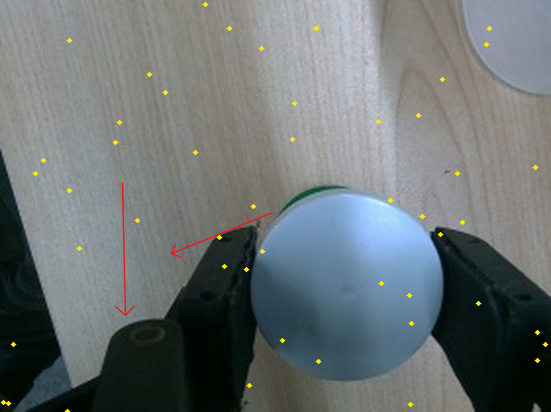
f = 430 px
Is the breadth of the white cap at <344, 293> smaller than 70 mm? yes
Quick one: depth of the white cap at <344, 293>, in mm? 84 mm
